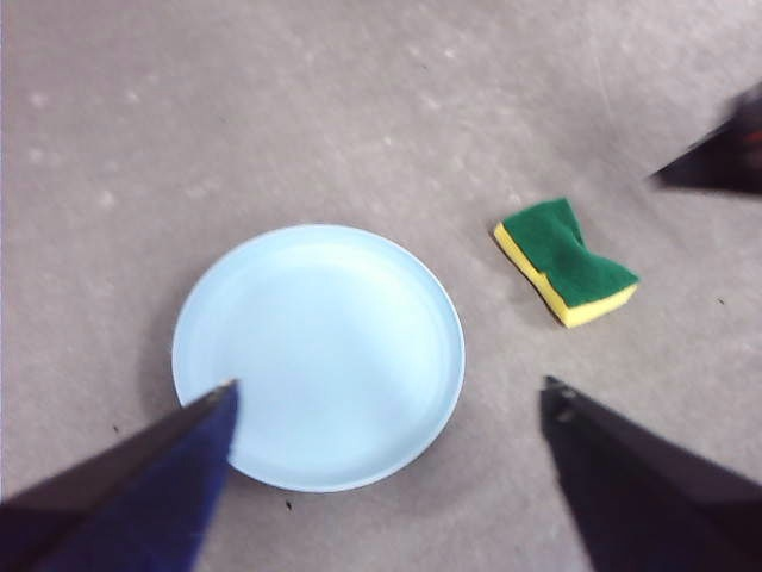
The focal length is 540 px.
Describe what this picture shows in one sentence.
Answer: A light blue plate and a green and yellow sponge lie on a greyish-brown surface, with blurry dark gripper fingers at the bottom and another dark blurry object at the right edge.
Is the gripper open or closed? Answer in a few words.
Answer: The gripper is open.
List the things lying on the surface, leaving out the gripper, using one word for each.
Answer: Plate, sponge
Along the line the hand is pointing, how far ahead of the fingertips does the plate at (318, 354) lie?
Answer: 235mm
